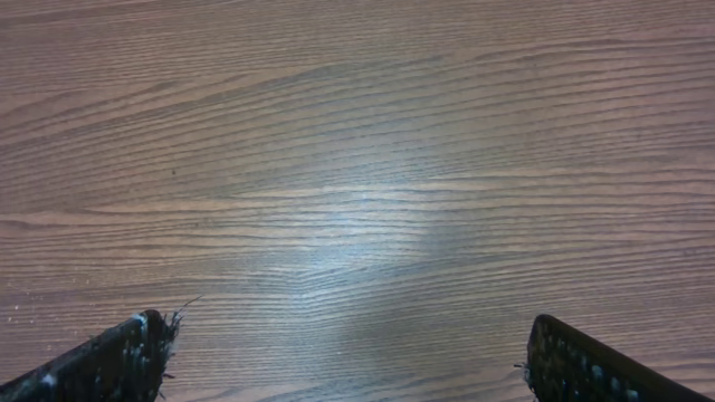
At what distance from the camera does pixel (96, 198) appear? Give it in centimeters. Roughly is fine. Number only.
33
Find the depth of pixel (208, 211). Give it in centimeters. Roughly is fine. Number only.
33
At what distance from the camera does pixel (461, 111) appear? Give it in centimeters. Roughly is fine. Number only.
34
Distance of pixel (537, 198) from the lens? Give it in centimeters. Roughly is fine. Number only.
32
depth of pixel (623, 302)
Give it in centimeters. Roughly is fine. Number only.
30
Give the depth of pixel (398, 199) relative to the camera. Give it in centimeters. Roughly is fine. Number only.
32
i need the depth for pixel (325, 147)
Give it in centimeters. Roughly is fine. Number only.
33
